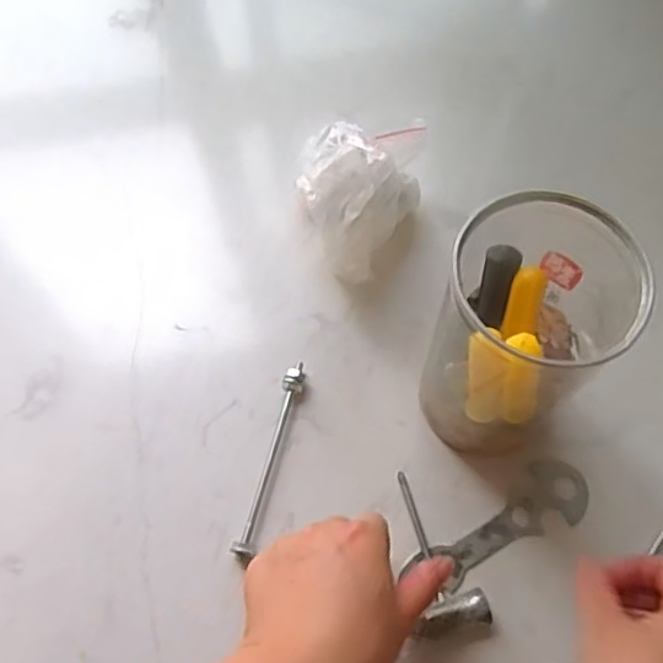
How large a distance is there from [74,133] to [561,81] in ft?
2.892

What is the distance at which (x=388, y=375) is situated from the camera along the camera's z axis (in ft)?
1.548

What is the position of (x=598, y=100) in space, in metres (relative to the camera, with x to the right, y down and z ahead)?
(0.213, -0.184, 0.559)

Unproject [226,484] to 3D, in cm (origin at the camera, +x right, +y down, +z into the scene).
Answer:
(-6.6, 9.6, 43.9)

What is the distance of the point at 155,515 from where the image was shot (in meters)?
0.437

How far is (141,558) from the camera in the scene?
16.81 inches

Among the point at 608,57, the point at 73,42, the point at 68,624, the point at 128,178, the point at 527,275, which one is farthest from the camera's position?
the point at 128,178

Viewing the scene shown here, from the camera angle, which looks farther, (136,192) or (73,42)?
(136,192)

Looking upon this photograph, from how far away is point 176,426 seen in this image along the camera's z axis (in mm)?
461

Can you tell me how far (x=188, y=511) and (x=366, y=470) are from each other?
114 millimetres

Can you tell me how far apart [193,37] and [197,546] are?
0.980 m

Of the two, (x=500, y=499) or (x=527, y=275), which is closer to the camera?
(x=527, y=275)

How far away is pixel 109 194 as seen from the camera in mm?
1266

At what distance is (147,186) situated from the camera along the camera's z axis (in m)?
1.284

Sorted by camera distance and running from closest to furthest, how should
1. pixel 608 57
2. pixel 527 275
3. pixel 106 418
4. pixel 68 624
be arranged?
pixel 527 275 < pixel 68 624 < pixel 106 418 < pixel 608 57

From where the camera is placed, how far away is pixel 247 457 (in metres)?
0.445

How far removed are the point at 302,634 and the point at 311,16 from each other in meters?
1.437

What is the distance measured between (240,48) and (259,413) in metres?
1.218

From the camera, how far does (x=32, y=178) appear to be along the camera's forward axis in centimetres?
117.4

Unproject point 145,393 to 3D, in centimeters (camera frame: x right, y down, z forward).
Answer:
(-12.5, 4.2, 47.2)

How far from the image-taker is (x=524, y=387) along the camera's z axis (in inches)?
14.17

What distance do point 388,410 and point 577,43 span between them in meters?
0.350
